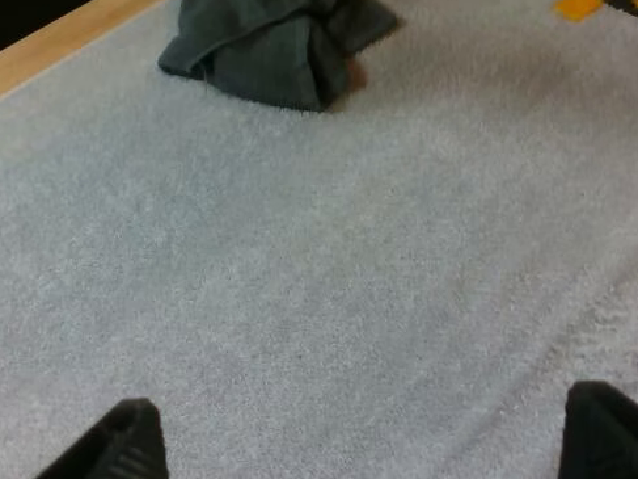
Compared to the spot at pixel 110,429, how much farther from the lens is the spot at pixel 291,301? Use a full sentence.
Answer: How much farther the spot at pixel 291,301 is than the spot at pixel 110,429 from the camera: 390mm.
How much farther off is the spot at pixel 309,168 than the spot at pixel 83,347? Use a full sentence.
Answer: Depth-wise, the spot at pixel 309,168 exceeds the spot at pixel 83,347 by 87mm.
What depth would a depth sensor at the camera report for the spot at pixel 367,166? Tell me briefly.
Answer: The spot at pixel 367,166 sits 554mm from the camera.
For this image, determine the depth of the spot at pixel 328,229. Tell me briefly.
Answer: The depth of the spot at pixel 328,229 is 518mm.
Tell me how far it is between the spot at pixel 367,166 and the spot at pixel 617,244. Use a full sentence.
Answer: Measured in 3D, the distance from the spot at pixel 367,166 to the spot at pixel 617,244 is 172mm.
